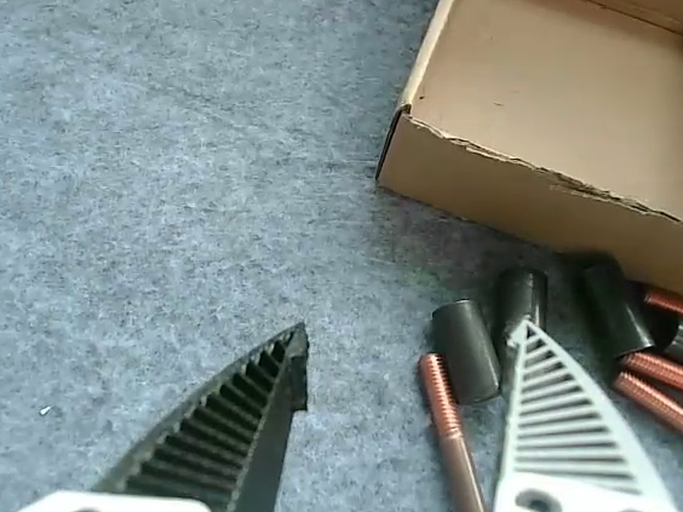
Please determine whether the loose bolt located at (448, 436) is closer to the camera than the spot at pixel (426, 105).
yes
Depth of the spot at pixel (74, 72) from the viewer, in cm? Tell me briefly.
Along the camera's viewing axis, the spot at pixel (74, 72) is 23.7 cm out.
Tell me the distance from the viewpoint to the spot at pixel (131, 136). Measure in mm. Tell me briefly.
The z-distance from the camera to the spot at pixel (131, 136) is 227 mm.
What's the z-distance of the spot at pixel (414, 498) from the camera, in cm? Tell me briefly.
In this image, the depth of the spot at pixel (414, 498) is roughly 18.2 cm.
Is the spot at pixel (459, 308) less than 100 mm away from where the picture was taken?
no
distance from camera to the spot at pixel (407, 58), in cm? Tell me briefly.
In this image, the depth of the spot at pixel (407, 58) is roughly 26.0 cm.
